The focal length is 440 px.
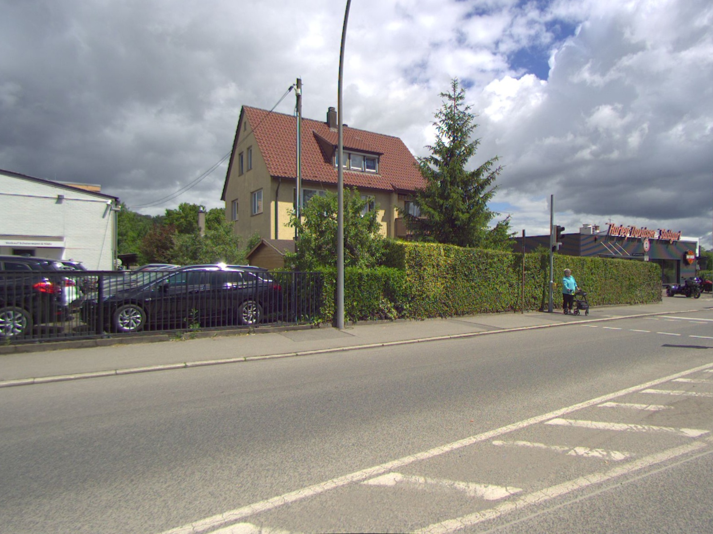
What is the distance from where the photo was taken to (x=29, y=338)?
857 cm

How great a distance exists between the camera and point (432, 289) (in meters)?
13.2

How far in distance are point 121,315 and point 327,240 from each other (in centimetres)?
508

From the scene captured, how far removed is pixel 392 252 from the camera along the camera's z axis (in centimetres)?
1279

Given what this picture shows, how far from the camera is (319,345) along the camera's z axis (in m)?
8.92

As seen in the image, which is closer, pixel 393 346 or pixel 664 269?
pixel 393 346

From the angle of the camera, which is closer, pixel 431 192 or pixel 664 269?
pixel 431 192

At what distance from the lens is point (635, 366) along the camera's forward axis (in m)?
6.72

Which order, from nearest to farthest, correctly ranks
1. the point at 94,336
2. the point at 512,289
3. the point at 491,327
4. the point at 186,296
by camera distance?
the point at 94,336, the point at 186,296, the point at 491,327, the point at 512,289

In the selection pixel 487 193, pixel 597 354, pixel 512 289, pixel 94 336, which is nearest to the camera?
pixel 597 354

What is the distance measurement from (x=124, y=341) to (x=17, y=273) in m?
2.10

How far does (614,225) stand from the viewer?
34.8 m

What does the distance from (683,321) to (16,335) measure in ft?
54.9

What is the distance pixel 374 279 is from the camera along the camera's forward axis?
12031 millimetres

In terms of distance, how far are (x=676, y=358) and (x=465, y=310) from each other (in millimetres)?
7063

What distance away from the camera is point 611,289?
19292 mm

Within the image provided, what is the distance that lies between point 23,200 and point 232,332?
2201 centimetres

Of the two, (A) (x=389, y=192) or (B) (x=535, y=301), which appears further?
(A) (x=389, y=192)

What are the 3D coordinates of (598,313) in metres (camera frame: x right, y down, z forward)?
(8.31, 1.55, 14.84)

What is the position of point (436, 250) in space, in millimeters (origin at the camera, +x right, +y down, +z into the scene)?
(2414, -486, 13144)

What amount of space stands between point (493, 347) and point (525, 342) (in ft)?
3.38

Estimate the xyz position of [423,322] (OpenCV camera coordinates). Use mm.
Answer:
(1859, 1479, 12113)

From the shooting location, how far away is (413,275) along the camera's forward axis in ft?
41.9
